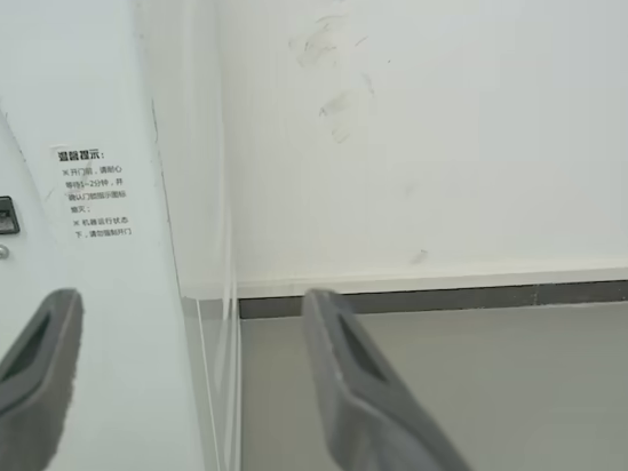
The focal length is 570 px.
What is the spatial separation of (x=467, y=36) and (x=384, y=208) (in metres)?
0.27

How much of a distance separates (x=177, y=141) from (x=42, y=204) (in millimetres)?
85

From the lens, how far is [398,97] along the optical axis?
0.88m

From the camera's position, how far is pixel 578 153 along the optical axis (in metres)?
0.93

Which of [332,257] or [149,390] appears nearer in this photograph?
[149,390]

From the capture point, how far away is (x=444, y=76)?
86.7 cm

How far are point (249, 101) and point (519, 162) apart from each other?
41.5cm

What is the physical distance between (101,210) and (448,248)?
31.16 inches

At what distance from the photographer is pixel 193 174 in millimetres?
377

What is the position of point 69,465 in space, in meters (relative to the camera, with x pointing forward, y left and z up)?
(0.341, 0.162, -0.155)

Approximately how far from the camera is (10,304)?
0.30m

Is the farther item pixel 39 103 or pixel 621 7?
pixel 621 7

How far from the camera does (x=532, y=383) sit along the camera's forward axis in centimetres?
87.2

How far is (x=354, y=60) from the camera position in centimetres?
84.7

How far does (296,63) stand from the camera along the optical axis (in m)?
0.84

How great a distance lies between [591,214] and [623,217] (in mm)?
49

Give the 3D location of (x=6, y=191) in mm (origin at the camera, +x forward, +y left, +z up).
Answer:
(274, 163, 25)

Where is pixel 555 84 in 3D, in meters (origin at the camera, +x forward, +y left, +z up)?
(0.885, -0.327, 0.210)

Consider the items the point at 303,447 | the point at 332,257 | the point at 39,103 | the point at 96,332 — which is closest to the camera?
the point at 39,103

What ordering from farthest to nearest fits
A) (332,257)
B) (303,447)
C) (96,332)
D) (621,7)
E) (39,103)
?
(332,257), (621,7), (303,447), (96,332), (39,103)

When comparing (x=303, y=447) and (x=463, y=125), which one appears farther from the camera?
(x=463, y=125)

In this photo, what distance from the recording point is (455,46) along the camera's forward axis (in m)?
0.85

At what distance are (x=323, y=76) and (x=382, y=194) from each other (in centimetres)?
21.1
